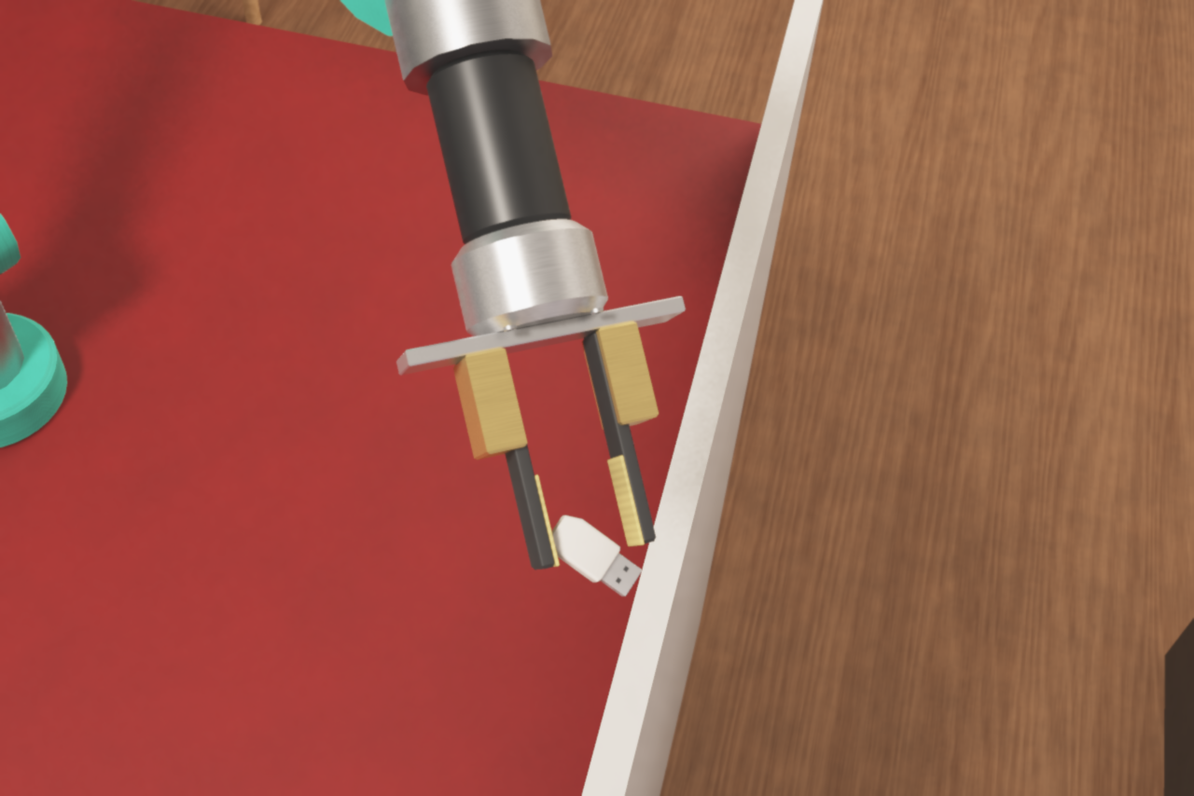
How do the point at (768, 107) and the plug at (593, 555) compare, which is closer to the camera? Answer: The plug at (593, 555)
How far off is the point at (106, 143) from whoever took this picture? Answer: About 116.2 centimetres
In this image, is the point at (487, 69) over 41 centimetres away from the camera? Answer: Yes
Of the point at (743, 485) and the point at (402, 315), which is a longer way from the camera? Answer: The point at (743, 485)
